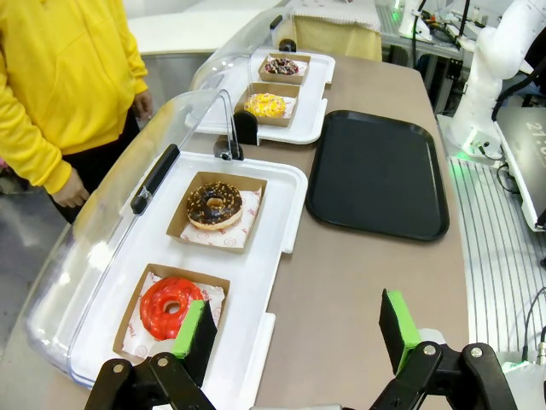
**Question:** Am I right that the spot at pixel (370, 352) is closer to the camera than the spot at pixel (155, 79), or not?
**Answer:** Yes

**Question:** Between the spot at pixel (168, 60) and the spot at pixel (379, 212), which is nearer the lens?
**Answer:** spot at pixel (379, 212)

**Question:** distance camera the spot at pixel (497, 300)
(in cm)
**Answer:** 54.4

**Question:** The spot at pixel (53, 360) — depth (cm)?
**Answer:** 20.5

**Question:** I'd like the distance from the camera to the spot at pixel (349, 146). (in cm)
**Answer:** 64.0

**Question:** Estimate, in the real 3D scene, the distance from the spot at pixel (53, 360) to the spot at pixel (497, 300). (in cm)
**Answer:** 76.5

